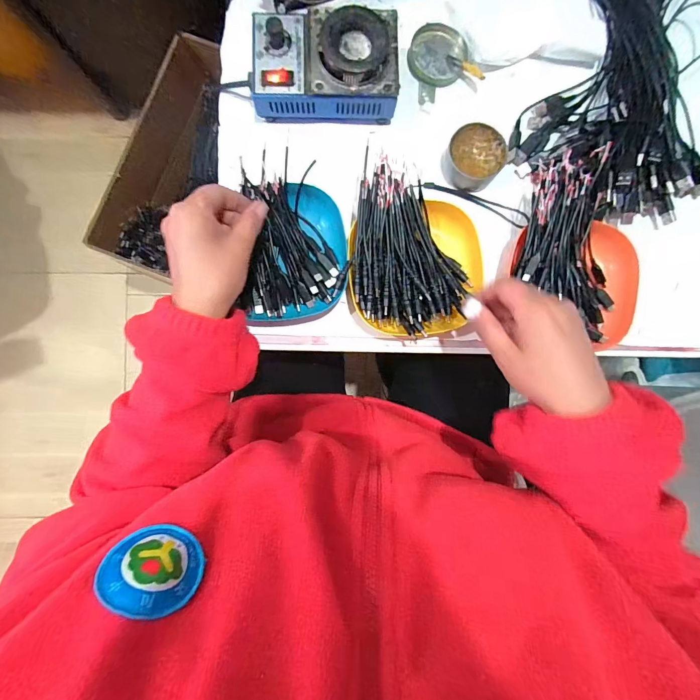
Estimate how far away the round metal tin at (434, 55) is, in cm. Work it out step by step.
Endpoints: (437, 22), (437, 88)
True size ≈ 7.5 cm
Apparent size = 88 − 22 = 66 px
Focal length ≈ 360 px
Distance from the camera = focal length × true size ÷ apparent size = 360 × 7.5 ÷ 66 = 40.9 cm
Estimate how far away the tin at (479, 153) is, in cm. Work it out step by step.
Endpoints: (474, 122), (474, 192)
True size ≈ 7.6 cm
Apparent size = 192 − 122 = 70 px
Distance from the camera = focal length × true size ÷ apparent size = 360 × 7.6 ÷ 70 = 39.1 cm
